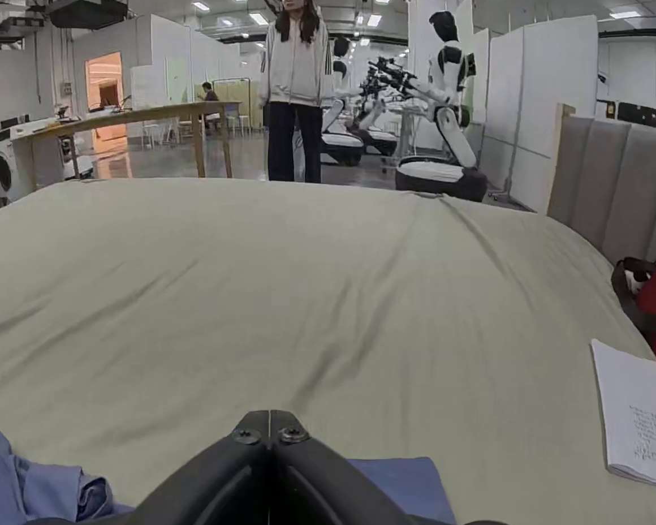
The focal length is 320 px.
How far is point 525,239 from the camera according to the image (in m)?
0.693

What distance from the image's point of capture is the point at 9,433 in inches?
6.25

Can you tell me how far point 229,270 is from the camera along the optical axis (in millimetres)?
467

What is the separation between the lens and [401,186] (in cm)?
245.9

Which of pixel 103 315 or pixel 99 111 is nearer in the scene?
pixel 103 315

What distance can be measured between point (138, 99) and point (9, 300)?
1.954 m

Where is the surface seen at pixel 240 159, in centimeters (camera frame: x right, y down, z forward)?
(-117.8, -144.5, 421.9)

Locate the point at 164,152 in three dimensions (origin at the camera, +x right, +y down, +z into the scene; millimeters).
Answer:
(-2818, -2008, 4987)

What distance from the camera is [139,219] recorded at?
2.140ft

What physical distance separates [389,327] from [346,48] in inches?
154.47

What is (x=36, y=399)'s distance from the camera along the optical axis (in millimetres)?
202

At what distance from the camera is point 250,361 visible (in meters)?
0.305

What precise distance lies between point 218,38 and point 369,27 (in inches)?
144.52

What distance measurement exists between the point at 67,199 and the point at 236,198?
63.9 cm

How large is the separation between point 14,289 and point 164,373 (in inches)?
14.46

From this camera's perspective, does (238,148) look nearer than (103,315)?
No

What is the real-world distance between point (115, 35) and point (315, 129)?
669.0cm

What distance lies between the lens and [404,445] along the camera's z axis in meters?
0.235

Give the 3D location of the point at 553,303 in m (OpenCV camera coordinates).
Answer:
(0.375, 0.060, 0.449)

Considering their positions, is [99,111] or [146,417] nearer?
[146,417]

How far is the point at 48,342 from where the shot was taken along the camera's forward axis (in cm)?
27.2

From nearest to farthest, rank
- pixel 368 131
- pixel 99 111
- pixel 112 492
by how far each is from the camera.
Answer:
pixel 112 492
pixel 99 111
pixel 368 131

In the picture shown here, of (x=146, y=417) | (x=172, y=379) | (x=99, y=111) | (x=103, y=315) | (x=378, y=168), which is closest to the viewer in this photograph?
(x=146, y=417)
